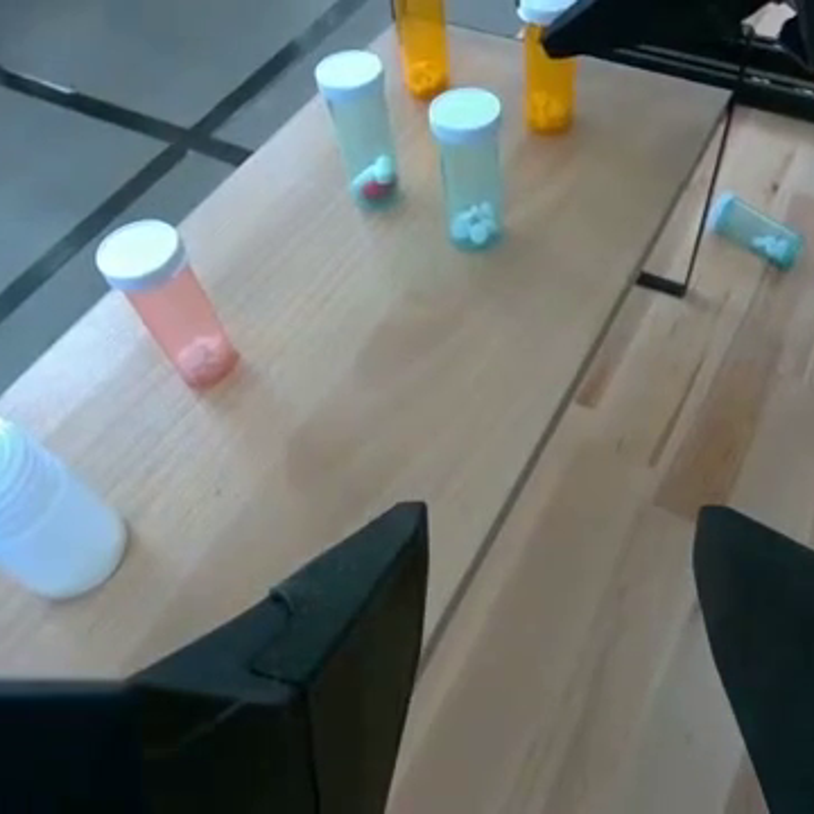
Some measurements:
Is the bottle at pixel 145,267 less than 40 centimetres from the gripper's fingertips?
Yes
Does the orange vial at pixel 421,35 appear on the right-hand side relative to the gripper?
No
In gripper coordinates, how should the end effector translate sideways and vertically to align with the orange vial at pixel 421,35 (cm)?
5.3 centimetres to the left / 10.6 centimetres up
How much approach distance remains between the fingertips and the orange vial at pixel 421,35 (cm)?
29.3 centimetres
